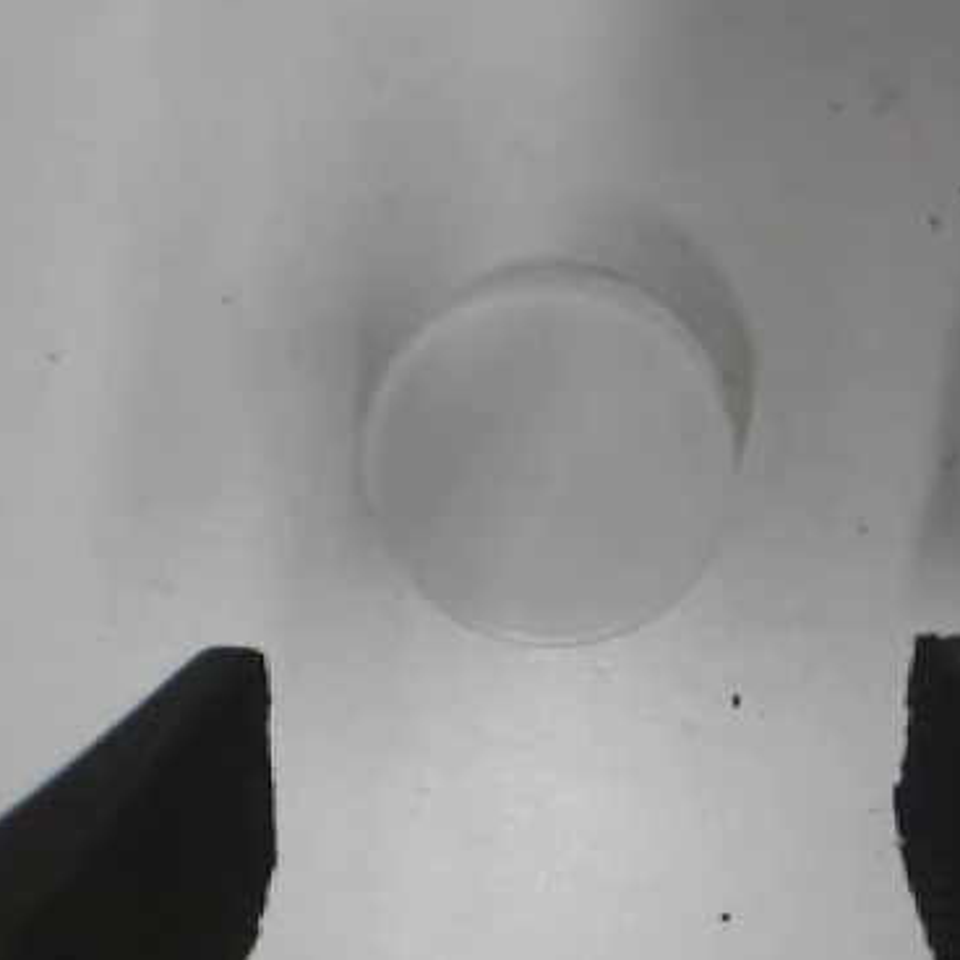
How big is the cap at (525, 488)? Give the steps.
Physical span ≈ 4.1 cm
Edges: (424, 590), (684, 330)
Span in the image = sqrt((684 - 424)^2 + (590 - 330)^2) = 368 px
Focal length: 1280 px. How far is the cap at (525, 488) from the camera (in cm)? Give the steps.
Depth = focal length * physical span / span in the image = 1280 * 4.1 / 368 = 14.3 cm
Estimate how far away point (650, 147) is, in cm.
13.0
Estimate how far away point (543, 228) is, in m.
0.133
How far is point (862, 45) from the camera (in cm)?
12.5
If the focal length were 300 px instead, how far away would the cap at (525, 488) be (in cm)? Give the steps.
Depth = focal length * physical span / span in the image = 300 * 4.1 / 368 = 3.3 cm
